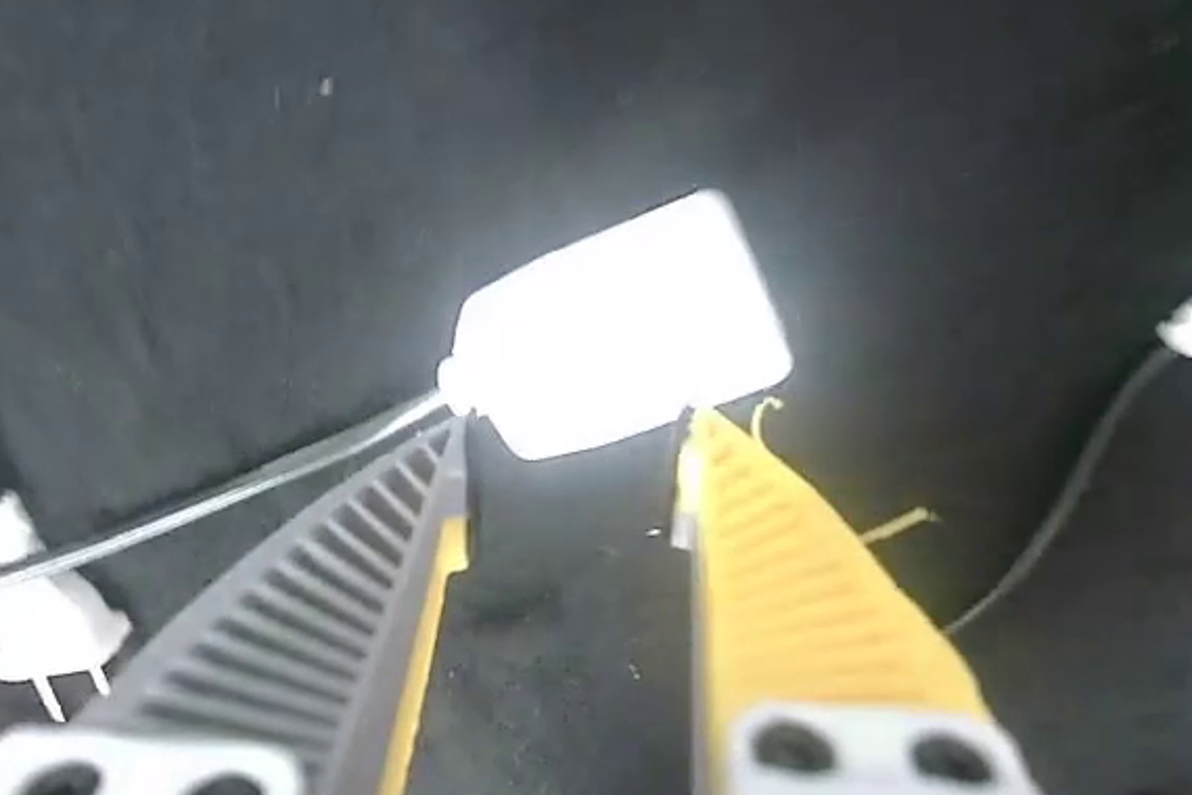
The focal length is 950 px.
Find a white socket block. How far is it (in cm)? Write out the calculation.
Position in the image: (620, 327)
Opposite edges: (571, 246), (645, 432)
Size in the image = √((645 − 571)² + (432 − 246)²) = 200 px
Actual size ≈ 3.2 cm
Distance from the camera = focal length × actual size / size in the image = 950 × 3.2 / 200 = 15.2 cm
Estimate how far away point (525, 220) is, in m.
0.160
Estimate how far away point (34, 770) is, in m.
0.069
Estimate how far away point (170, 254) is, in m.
0.160
